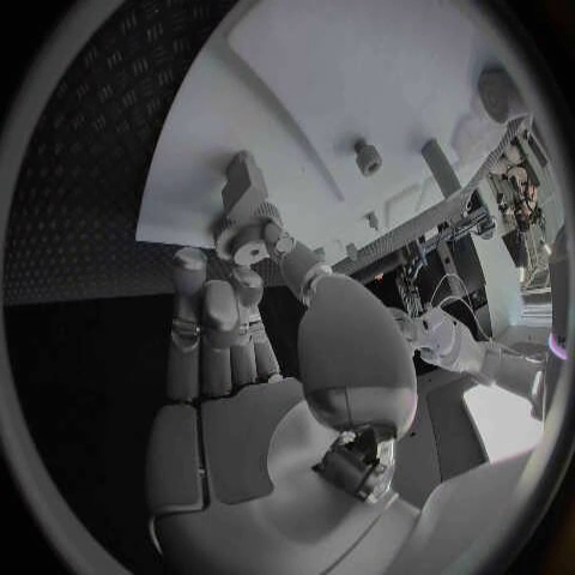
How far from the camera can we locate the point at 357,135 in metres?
0.07

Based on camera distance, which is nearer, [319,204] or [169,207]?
[169,207]

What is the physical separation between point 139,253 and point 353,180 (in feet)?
0.58

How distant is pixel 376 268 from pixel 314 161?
1445mm

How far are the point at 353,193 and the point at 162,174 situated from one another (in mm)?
135

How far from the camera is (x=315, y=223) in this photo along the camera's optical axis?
175 mm

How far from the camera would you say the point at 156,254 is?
0.12 meters

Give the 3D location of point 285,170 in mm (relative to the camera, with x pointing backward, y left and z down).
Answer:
(-94, -2, -60)

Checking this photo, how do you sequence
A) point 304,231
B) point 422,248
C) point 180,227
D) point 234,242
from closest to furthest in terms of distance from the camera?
1. point 180,227
2. point 234,242
3. point 304,231
4. point 422,248

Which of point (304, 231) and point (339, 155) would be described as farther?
point (304, 231)

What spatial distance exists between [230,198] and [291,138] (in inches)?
1.70

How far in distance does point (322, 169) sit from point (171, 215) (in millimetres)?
108

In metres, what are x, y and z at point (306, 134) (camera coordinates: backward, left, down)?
(-0.062, -0.011, -0.057)

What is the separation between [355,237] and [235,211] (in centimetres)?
25.1

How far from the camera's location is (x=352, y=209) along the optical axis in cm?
17.0

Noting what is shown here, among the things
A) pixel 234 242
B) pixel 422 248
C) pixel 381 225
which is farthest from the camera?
pixel 422 248

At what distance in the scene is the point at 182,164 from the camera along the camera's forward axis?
6.4cm

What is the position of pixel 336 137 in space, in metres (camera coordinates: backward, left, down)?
(-0.066, -0.027, -0.061)

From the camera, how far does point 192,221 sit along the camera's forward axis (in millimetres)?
102

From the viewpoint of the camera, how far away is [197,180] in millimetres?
76

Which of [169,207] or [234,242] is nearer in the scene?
[169,207]

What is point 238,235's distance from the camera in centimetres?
12.1

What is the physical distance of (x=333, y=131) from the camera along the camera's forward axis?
0.06 m
